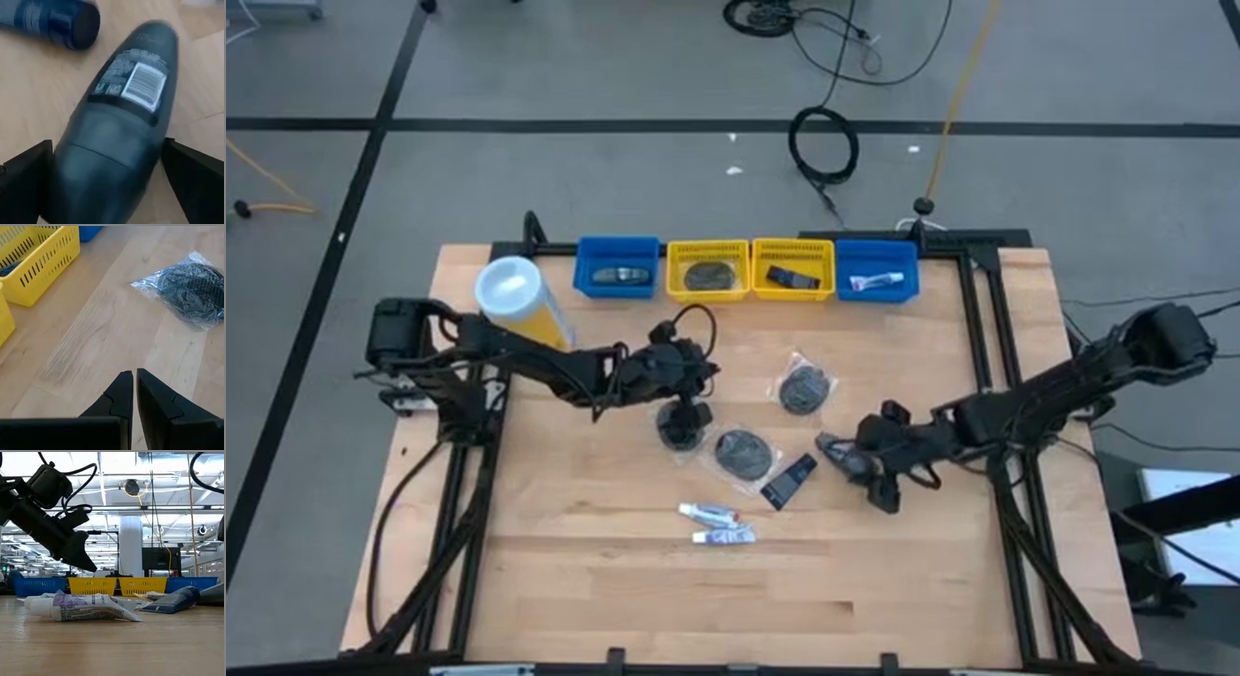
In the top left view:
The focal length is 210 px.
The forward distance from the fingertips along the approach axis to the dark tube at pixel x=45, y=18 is 35 mm.
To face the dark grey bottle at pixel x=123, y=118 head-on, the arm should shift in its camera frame up.
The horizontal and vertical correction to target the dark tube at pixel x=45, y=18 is 34 mm to the left and 65 mm up.
